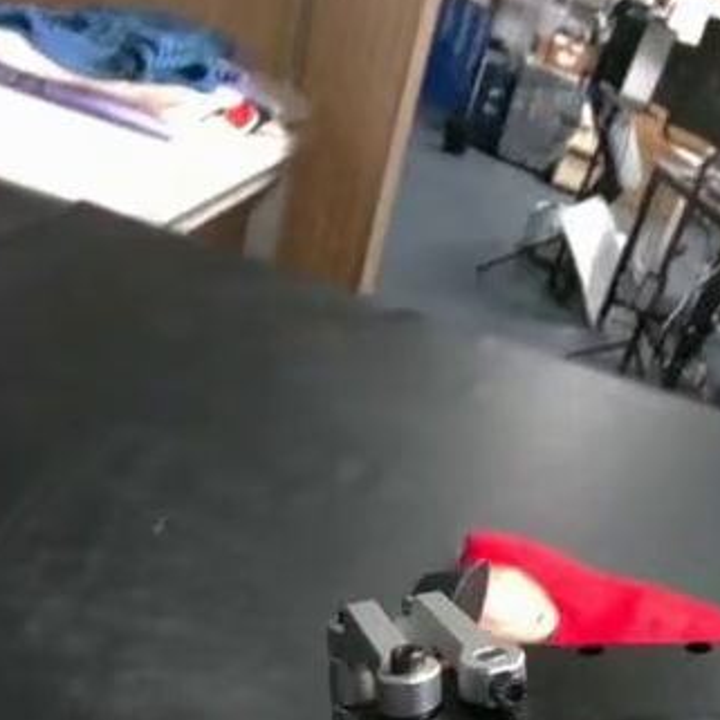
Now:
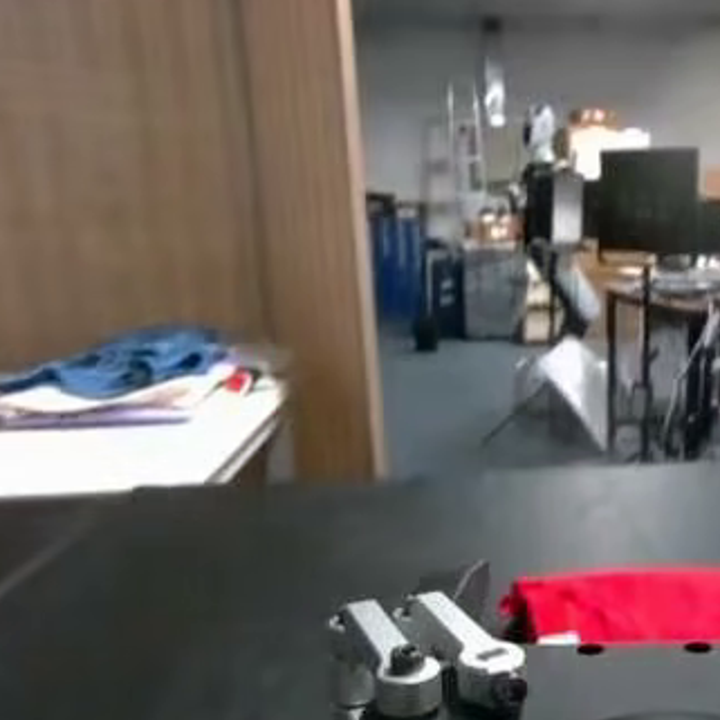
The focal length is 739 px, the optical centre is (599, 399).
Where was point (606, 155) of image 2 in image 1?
[713, 24]
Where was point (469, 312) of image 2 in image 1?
[508, 131]
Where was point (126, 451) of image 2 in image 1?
[86, 150]
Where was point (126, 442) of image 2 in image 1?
[89, 139]
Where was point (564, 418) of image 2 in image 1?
[565, 276]
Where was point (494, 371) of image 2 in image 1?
[513, 202]
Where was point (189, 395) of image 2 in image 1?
[181, 111]
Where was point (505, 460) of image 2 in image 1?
[491, 297]
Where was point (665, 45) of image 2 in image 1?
out of view
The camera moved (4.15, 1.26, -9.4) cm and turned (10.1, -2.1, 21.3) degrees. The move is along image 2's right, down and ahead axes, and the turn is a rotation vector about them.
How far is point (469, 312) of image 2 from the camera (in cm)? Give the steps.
Same point in image 1: (508, 131)
Lens distortion: small
Corrected for the turn = (508, 131) rotated by (-10.1, 2.1, -21.3) degrees = (475, 312)
Parallax in x = 475 - 469 = 6 px, too small to triangulate
Estimated depth ≈ 623.3 cm
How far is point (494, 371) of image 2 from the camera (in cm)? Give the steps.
Same point in image 1: (513, 202)
Lens distortion: small
Corrected for the turn = (513, 202) rotated by (-10.1, 2.1, -21.3) degrees = (502, 372)
Parallax in x = 502 - 494 = 8 px, too small to triangulate
Estimated depth ≈ 492.8 cm
